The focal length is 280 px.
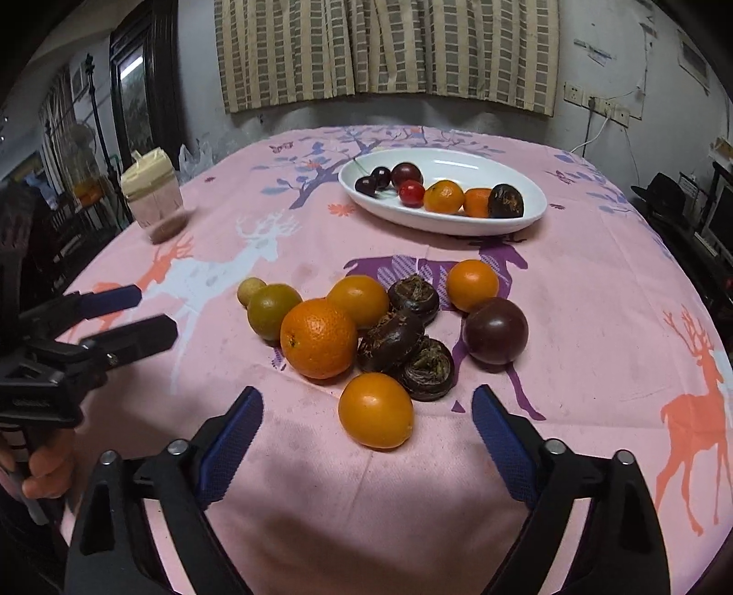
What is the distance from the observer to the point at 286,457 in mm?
130

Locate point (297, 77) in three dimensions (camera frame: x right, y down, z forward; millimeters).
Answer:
(-293, -965, 833)

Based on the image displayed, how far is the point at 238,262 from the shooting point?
25.5 cm

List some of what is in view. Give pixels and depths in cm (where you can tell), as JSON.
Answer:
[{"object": "glossy white dish", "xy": [527, 215]}, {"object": "matt pink cloth", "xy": [572, 293], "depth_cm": 20.1}]

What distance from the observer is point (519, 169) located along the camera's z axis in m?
0.423

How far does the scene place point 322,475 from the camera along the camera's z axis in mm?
123

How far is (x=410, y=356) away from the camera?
0.147 meters

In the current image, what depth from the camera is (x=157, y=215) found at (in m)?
0.282

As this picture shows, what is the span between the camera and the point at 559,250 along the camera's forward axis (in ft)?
0.792

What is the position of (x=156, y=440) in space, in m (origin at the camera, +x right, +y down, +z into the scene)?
(-0.138, 0.084, 0.131)

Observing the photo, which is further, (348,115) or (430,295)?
(348,115)

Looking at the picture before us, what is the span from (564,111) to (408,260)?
46.23 inches

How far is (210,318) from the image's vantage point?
8.00 inches

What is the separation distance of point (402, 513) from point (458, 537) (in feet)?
0.100

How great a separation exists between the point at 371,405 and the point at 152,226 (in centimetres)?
37.6

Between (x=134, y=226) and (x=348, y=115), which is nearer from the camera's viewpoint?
(x=134, y=226)

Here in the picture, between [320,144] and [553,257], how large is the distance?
19.95 inches
